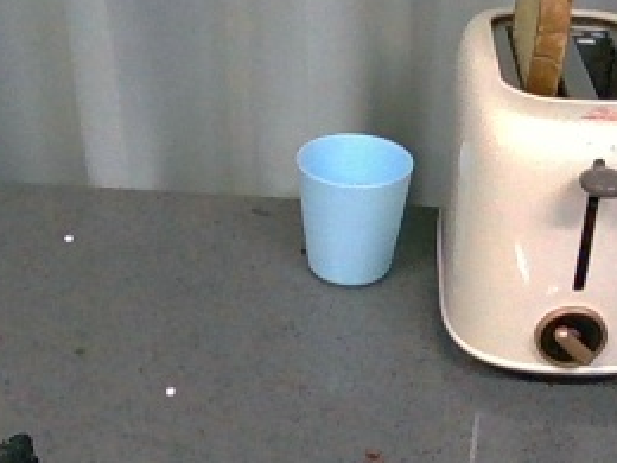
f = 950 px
Prompt: Point (333, 457) — depth (centimeters)? Use a full sentence.
Response: Measured from the camera, point (333, 457) is 49.0 centimeters away.

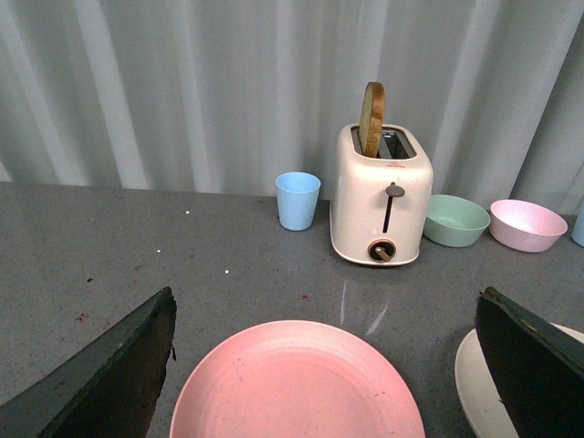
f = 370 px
Prompt: The pink plate at (297, 384) — depth (centimeters)? Use a full sentence.
Response: Measured from the camera, the pink plate at (297, 384) is 38.7 centimeters away.

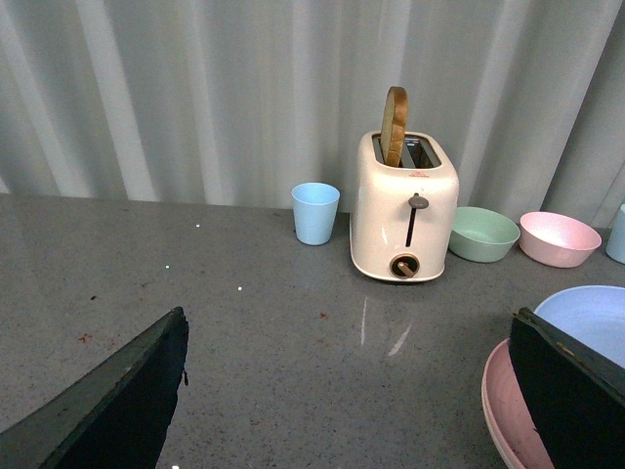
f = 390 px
Prompt: The light blue plate at (592, 313) — depth (centimeters)? Use a full sentence.
Response: Measured from the camera, the light blue plate at (592, 313) is 42.2 centimeters away.

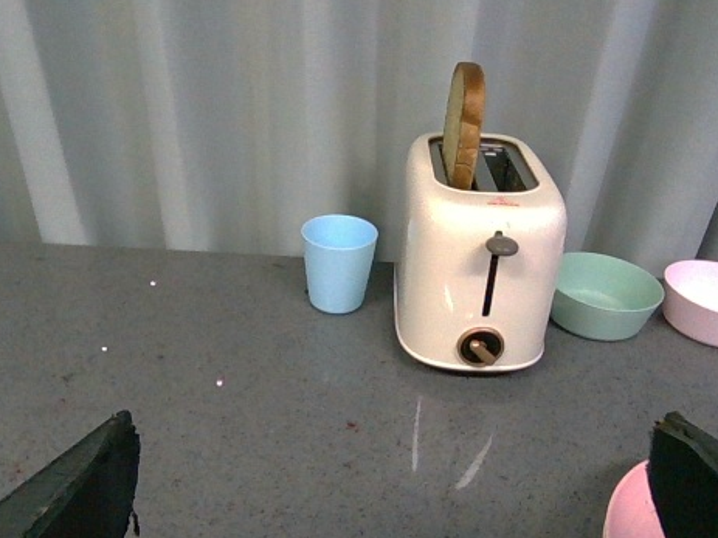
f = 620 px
Prompt: The desk at (227, 437) — depth (centimeters)? Use a full sentence.
Response: Measured from the camera, the desk at (227, 437) is 46.8 centimeters away.

